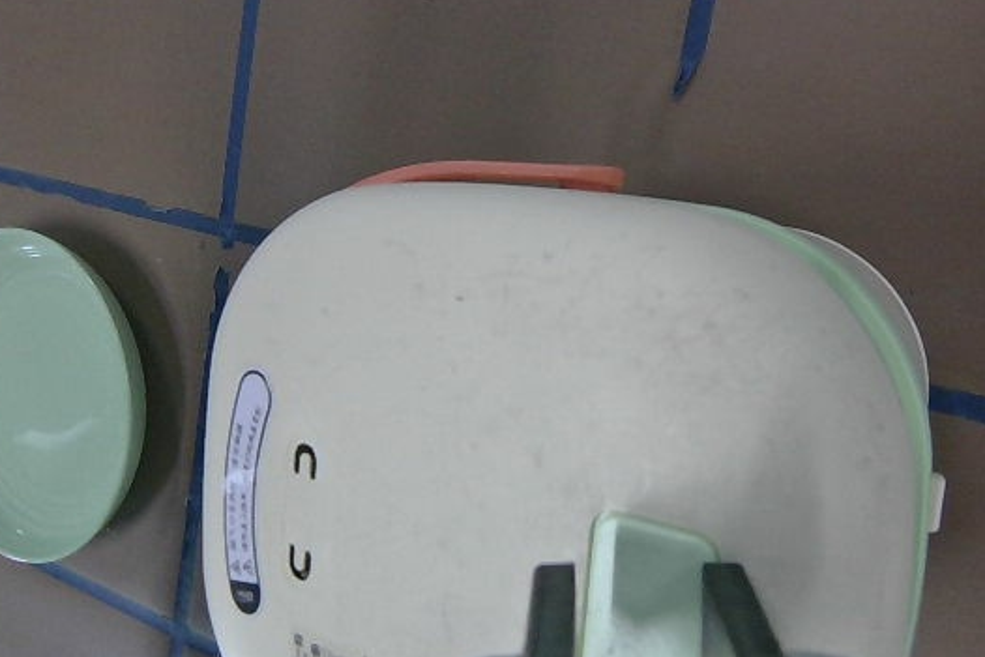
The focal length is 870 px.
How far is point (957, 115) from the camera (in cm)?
32.3
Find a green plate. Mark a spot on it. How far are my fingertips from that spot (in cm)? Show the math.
Where the fingertips would meet: at (640, 622), depth ≈ 16.0 cm
Green plate: at (57, 373), depth ≈ 52.6 cm
Ahead = object depth - fingertip depth = 52.6 - 16.0 = 36.6 cm
Right of the fingertips ≈ -33.1 cm
Down from the fingertips ≈ -1.4 cm
Total distance = √(ahead² + right² + down²) = √(36.6² + (-33.1)² + (-1.4)²) = 49.4 cm
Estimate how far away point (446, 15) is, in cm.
40.7
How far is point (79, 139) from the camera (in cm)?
51.3
